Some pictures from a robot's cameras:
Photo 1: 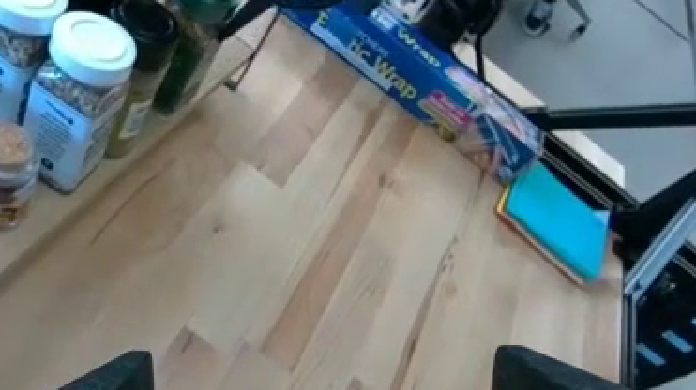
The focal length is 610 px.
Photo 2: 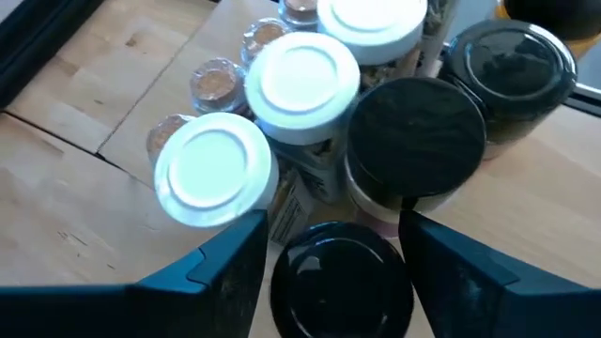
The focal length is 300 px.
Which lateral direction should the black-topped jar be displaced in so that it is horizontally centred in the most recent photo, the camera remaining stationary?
left

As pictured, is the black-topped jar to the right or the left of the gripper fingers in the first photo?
left

